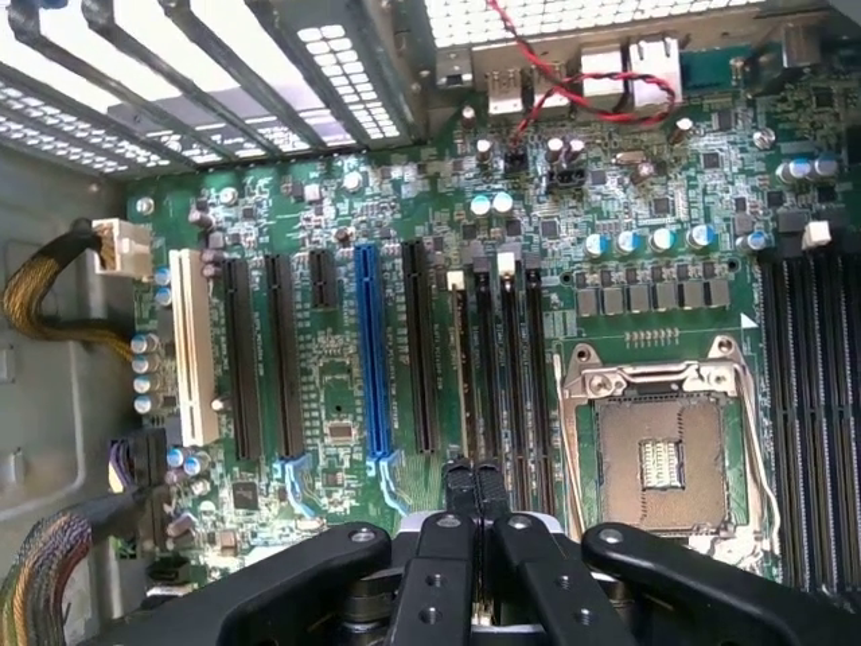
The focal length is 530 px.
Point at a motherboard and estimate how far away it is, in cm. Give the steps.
Pixel: (540, 303)
Edge pixels: (135, 319), (773, 314)
Size in the image = √((773 - 135)² + (319 - 314)²) = 638 px
True size ≈ 27.8 cm
Distance = focal length · true size / size in the image = 530 · 27.8 / 638 = 23.1 cm
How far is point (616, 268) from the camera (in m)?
0.219
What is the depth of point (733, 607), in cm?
8.0
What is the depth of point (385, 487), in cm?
21.9
